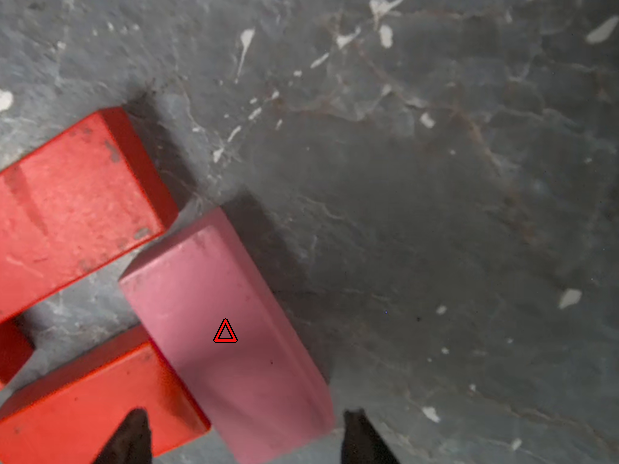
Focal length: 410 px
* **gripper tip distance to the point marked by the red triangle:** 2.2 centimeters
